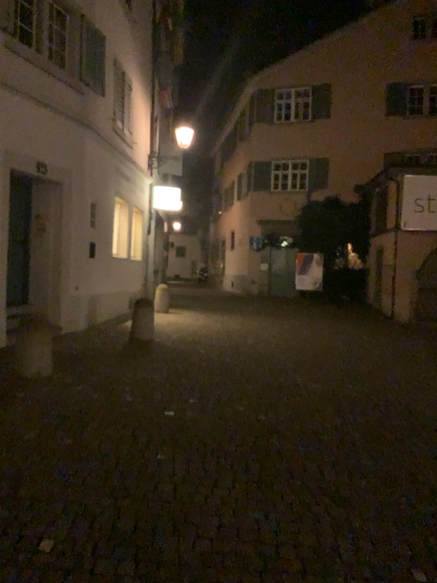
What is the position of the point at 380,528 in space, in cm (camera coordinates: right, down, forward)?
(92, 138, 279)

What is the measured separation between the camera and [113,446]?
359 centimetres

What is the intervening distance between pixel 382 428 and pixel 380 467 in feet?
2.86

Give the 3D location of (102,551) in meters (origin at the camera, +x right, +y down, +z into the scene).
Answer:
(-0.56, 1.29, 2.39)

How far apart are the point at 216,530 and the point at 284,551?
0.38m

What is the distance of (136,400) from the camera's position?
4.63m

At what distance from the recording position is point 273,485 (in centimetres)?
320

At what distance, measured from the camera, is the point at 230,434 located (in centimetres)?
402

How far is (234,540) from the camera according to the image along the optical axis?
2.56 metres

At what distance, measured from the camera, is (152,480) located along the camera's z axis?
3.13 meters

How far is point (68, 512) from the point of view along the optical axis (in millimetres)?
2686

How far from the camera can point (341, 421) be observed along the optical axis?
179 inches

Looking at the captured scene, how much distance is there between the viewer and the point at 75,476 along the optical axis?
10.2 ft

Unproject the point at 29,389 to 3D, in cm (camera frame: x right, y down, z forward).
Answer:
(-180, 100, 468)
